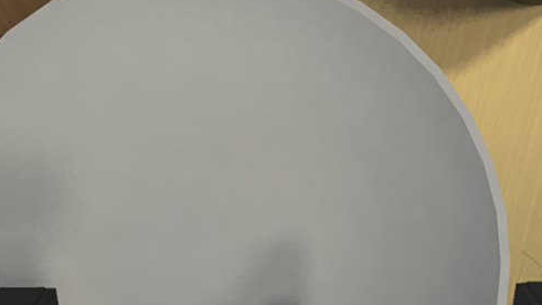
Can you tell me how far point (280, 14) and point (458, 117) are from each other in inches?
2.62

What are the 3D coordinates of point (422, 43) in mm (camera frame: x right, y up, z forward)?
(58, 41, 228)

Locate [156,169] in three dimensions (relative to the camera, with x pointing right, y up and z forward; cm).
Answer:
(-4.2, -0.6, 22.4)

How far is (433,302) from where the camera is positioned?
0.208 metres

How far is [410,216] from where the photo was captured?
21.4cm

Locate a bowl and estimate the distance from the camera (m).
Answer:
(221, 175), 0.225 m

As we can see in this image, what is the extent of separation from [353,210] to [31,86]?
0.120m

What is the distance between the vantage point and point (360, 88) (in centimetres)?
20.9

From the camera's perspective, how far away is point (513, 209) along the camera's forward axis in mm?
229

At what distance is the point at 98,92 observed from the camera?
8.40 inches

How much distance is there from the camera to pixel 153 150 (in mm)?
224

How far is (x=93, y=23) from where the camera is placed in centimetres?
19.7

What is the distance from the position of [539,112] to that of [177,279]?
0.151 m

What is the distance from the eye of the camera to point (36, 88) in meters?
0.203
